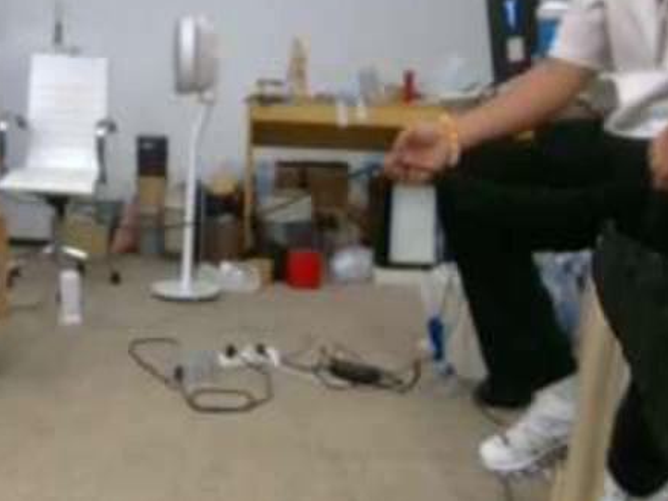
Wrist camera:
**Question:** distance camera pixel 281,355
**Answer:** 2.69 m

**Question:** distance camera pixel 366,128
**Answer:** 4.42 m

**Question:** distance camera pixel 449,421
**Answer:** 2.20 m

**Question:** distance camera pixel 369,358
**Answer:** 2.73 m

